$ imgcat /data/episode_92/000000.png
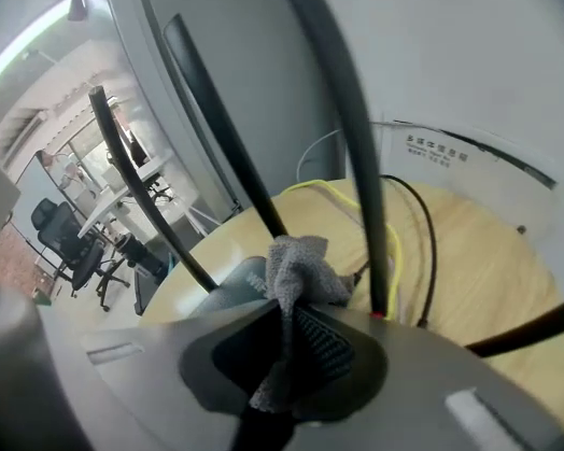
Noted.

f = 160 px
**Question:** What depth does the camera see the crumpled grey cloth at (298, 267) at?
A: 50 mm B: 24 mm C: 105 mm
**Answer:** C: 105 mm

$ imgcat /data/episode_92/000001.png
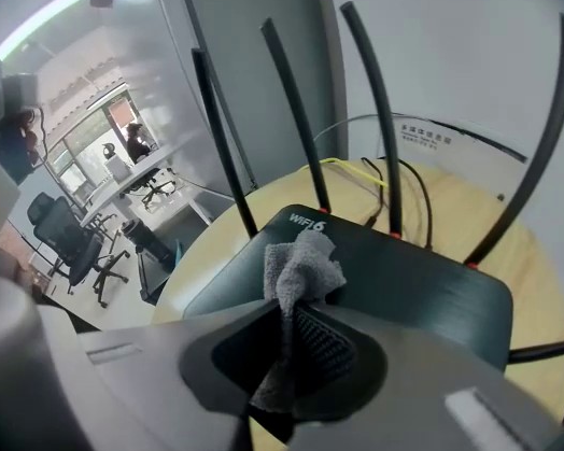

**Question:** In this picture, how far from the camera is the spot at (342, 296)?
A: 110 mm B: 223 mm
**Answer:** A: 110 mm

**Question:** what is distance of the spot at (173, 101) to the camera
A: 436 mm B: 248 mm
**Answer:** B: 248 mm

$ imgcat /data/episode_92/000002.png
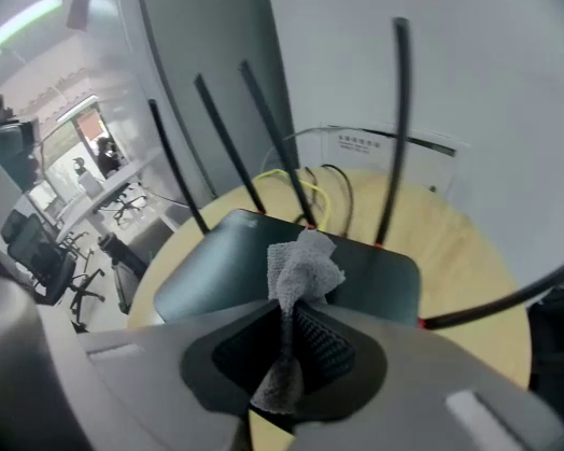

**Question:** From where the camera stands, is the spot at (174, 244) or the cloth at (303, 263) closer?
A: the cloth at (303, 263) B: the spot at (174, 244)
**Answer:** A: the cloth at (303, 263)

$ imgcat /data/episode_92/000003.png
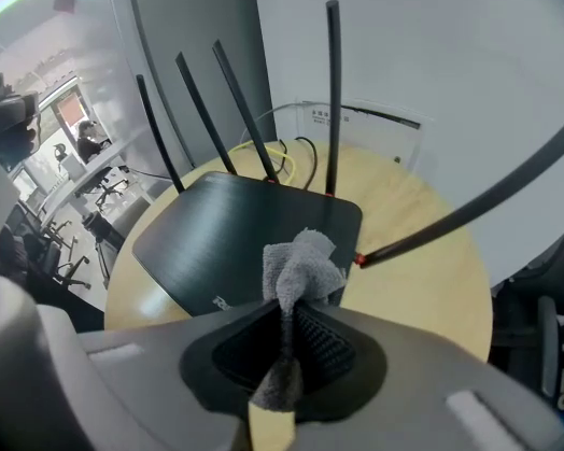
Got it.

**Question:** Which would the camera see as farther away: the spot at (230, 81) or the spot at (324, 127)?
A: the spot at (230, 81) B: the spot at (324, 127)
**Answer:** B: the spot at (324, 127)

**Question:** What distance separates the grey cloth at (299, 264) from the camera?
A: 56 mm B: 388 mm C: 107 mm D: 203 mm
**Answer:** C: 107 mm

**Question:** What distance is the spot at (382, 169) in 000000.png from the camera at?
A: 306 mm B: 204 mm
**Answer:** A: 306 mm

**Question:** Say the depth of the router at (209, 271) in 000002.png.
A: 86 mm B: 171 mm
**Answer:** B: 171 mm

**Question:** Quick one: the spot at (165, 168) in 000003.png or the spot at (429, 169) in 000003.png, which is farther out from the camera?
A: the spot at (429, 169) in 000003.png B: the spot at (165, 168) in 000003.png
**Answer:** B: the spot at (165, 168) in 000003.png

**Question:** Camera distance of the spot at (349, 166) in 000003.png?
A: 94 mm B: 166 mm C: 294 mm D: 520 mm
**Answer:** C: 294 mm

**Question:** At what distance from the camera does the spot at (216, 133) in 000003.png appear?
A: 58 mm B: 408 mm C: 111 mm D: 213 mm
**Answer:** D: 213 mm

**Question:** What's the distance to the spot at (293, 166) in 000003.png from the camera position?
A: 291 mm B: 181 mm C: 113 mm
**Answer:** A: 291 mm

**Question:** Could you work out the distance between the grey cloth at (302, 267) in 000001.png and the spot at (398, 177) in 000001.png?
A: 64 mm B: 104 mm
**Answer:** B: 104 mm

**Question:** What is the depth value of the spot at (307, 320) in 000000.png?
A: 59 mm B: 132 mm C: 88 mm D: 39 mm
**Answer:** C: 88 mm

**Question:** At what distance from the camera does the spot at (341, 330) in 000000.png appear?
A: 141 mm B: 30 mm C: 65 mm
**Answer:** C: 65 mm

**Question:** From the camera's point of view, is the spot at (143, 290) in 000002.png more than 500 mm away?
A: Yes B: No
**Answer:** B: No

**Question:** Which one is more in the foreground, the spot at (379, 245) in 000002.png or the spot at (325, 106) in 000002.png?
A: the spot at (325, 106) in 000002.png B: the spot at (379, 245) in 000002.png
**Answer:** B: the spot at (379, 245) in 000002.png

